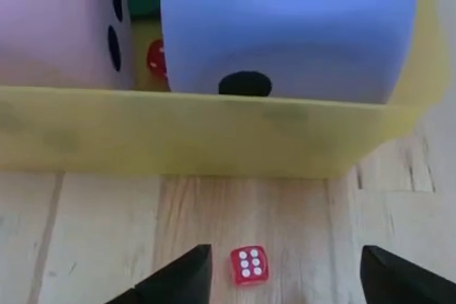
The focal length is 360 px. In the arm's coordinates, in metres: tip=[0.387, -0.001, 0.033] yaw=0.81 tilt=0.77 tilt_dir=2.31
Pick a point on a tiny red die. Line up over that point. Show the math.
Tiny red die: pixel (250, 266)
Spot straight below the gripper: (271, 284)
Gap right in the image ~ -0.010 m
Gap up in the image ~ 0.004 m
Image right, in the arm's axes = (cos(yaw), sin(yaw)) = (cos(0.81), sin(0.81)) = (0.689, 0.724)
Image up, in the arm's axes = (-sin(yaw), cos(yaw)) = (-0.724, 0.689)
Move = gap right * image right + gap up * image up = -0.010 * (0.689, 0.724) + 0.004 * (-0.724, 0.689) = (-0.010, -0.004) m
New position = tip + move = (0.387, -0.001) + (-0.010, -0.004) = (0.377, -0.005) m
Length of the move = sqrt((-0.010)**2 + (-0.004)**2) = 0.011 m
Lined up before moving (within 0.02 m)? 0.011 < 0.02, so yes
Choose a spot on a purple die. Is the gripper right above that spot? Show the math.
Purple die: pixel (286, 44)
Spot straight below the gripper: (271, 284)
Gap right in the image ~ -0.004 m
Gap up in the image ~ 0.053 m
Image right, in the arm's axes = (cos(yaw), sin(yaw)) = (cos(0.81), sin(0.81)) = (0.689, 0.724)
Image up, in the arm's axes = (-sin(yaw), cos(yaw)) = (-0.724, 0.689)
Move = gap right * image right + gap up * image up = -0.004 * (0.689, 0.724) + 0.053 * (-0.724, 0.689) = (-0.041, 0.034) m
New position = tip + move = (0.387, -0.001) + (-0.041, 0.034) = (0.346, 0.033) m
Length of the move = sqrt((-0.041)**2 + 0.034**2) = 0.053 m
Lined up (within 0.02 m)? 0.053 >= 0.02, so no
